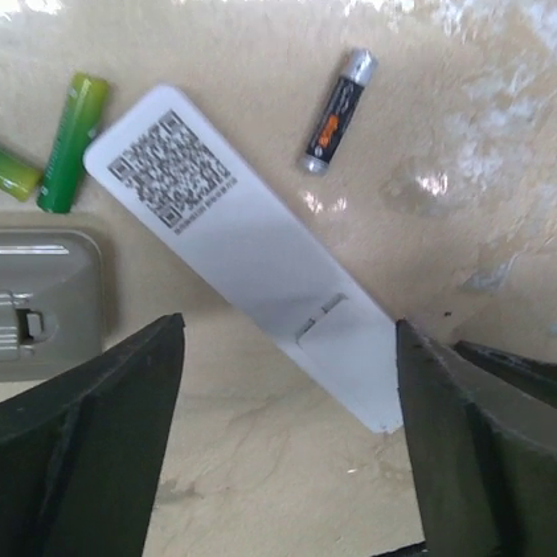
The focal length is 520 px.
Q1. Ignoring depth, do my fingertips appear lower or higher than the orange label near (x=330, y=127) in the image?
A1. Lower.

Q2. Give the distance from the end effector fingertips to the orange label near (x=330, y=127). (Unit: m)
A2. About 0.068 metres.

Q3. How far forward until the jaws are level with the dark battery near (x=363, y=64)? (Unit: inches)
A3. About 2.9 inches.

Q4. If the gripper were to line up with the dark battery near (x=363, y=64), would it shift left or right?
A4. Right.

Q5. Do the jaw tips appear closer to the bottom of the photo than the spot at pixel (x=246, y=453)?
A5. No.

